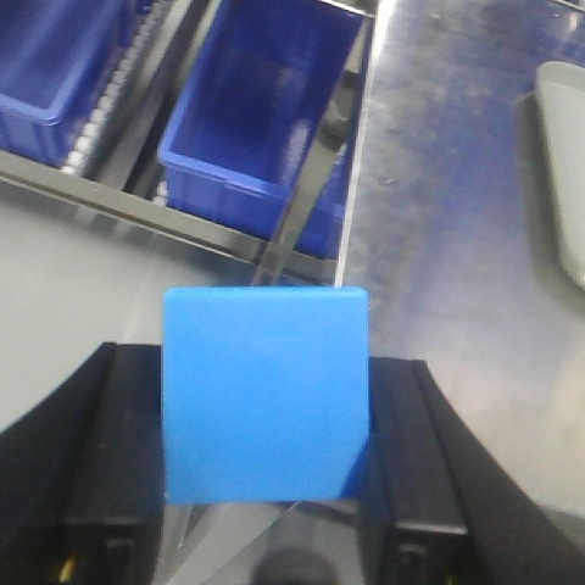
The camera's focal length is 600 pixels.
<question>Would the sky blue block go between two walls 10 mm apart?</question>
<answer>No</answer>
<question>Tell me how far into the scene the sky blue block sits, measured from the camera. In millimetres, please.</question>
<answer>101</answer>
